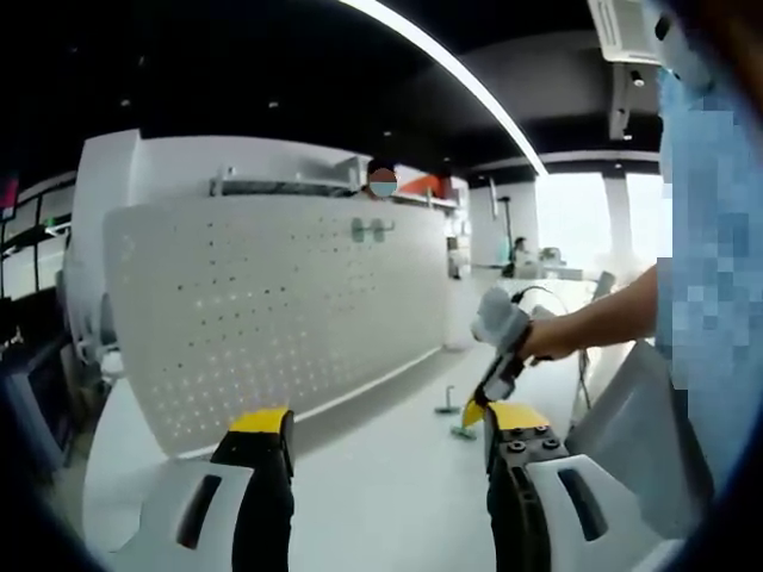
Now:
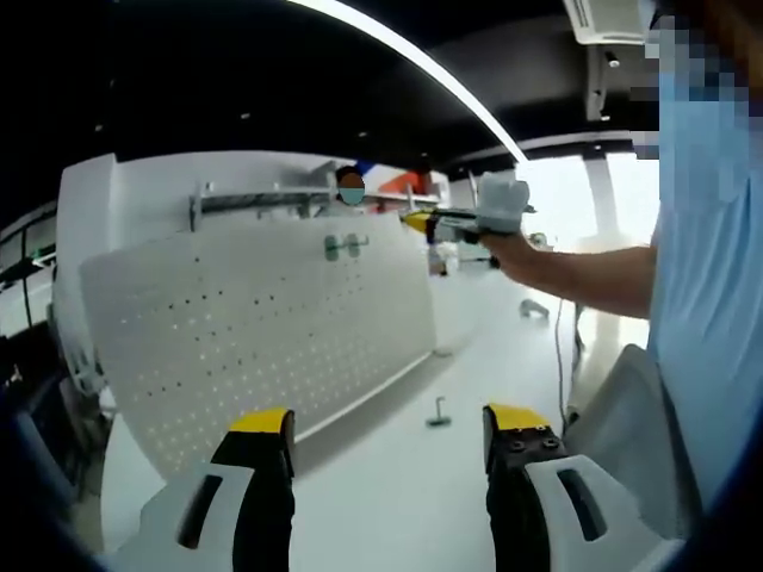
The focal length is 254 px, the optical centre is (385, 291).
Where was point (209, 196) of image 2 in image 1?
[231, 179]
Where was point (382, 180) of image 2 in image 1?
[403, 181]
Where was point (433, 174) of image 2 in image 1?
[453, 179]
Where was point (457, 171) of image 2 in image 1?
[477, 178]
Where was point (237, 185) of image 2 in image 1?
[259, 172]
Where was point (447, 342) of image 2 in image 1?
[457, 339]
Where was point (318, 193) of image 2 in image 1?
[339, 187]
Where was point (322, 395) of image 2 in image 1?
[333, 374]
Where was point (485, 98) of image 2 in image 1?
[511, 108]
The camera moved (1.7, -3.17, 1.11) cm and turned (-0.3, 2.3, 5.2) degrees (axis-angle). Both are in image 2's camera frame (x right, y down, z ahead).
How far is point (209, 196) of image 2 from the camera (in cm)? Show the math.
In image 1: (231, 179)
Lens distortion: too large to triangulate
Depth by eye ≈ 169.7 cm
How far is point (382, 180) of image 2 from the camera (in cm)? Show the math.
In image 1: (403, 181)
Lens distortion: too large to triangulate
Depth by eye ≈ 412.8 cm
